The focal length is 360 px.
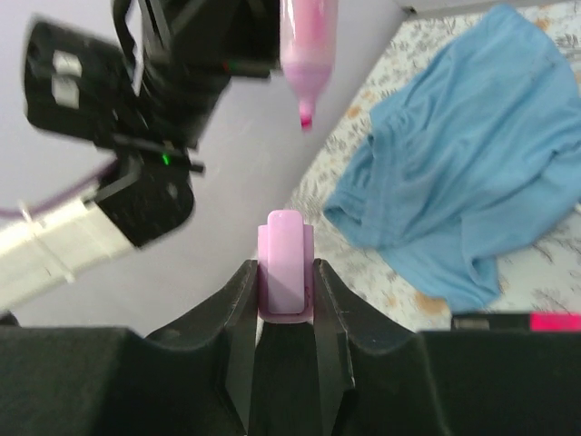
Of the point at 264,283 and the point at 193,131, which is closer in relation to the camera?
the point at 264,283

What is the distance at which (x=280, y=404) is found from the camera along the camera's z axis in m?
0.472

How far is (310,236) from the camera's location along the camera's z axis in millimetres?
146

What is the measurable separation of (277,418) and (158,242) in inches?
15.54

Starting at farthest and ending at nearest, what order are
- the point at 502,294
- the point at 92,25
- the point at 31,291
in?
1. the point at 92,25
2. the point at 502,294
3. the point at 31,291

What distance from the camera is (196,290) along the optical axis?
2.521ft

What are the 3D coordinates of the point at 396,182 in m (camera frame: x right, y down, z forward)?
(0.132, -0.050, 0.447)

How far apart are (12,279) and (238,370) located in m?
0.287

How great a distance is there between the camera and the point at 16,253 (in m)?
0.271

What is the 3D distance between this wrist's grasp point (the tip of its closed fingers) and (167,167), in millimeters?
158

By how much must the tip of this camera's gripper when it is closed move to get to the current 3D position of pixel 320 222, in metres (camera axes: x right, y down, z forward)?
(0.050, -0.019, 0.451)

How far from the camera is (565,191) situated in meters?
0.307

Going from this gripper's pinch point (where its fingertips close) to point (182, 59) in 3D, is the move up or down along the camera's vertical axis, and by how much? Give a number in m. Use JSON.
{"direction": "up", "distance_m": 0.097}

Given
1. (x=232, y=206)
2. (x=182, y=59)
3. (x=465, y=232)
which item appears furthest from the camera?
(x=232, y=206)

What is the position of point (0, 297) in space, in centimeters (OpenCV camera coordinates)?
(-23.4, 6.1, 28.4)

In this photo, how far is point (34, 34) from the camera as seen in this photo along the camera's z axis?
0.696 feet

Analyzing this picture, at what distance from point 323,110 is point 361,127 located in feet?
0.395

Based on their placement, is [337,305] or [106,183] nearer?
[337,305]

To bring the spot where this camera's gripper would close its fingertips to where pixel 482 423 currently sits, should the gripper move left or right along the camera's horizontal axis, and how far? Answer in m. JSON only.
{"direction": "right", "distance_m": 0.017}

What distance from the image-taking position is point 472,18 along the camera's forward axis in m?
0.518

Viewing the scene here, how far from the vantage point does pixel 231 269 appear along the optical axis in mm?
777

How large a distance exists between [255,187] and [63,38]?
1.667ft

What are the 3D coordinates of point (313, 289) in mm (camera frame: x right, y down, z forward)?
(9, 25, 135)

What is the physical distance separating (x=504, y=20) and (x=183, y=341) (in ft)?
1.787

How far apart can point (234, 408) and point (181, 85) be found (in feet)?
0.653

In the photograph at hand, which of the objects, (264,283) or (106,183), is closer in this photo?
(264,283)

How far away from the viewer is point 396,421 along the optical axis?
0.044 metres
